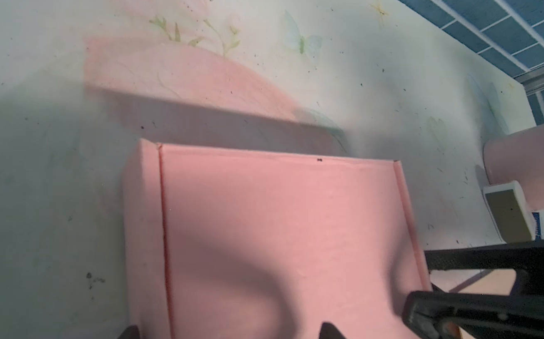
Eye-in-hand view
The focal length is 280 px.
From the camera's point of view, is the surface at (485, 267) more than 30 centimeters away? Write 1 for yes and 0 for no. 0
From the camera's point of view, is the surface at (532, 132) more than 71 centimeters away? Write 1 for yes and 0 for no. 0
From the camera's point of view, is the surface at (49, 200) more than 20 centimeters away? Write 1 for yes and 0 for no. 0
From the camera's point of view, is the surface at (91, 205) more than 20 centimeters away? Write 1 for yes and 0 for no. 0
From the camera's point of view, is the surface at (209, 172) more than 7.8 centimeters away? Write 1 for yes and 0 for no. 1
